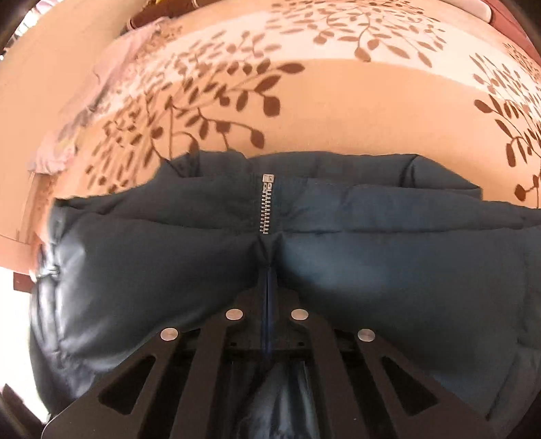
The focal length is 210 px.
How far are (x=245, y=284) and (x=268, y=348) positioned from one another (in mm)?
63

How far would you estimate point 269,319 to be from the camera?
8.1 cm

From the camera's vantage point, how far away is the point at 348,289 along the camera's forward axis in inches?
4.21

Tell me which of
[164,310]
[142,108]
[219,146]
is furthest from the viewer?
[142,108]

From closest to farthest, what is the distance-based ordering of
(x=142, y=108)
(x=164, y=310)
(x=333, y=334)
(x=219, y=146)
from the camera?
(x=333, y=334), (x=164, y=310), (x=219, y=146), (x=142, y=108)

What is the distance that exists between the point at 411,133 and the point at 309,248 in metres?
0.132

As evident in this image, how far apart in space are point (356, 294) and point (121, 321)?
0.495ft

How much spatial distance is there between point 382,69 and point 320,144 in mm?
130

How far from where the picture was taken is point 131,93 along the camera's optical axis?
1.016ft

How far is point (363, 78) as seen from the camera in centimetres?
16.4

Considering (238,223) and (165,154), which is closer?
(238,223)

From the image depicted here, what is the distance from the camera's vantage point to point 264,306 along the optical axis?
89 mm

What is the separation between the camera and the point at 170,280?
117 mm

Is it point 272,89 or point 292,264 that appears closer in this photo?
point 292,264

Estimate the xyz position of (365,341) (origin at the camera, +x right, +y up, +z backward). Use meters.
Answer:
(0.034, -0.043, -0.060)

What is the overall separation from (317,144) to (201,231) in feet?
0.359

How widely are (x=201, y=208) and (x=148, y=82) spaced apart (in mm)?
354

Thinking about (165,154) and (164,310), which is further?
(165,154)

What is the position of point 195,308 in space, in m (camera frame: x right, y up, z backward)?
(-0.045, -0.054, -0.115)

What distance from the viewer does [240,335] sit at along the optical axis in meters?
0.072

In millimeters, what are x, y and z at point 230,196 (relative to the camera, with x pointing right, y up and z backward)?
(-27, 15, -140)

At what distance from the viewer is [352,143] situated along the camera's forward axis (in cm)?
15.0

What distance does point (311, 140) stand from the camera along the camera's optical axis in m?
0.161
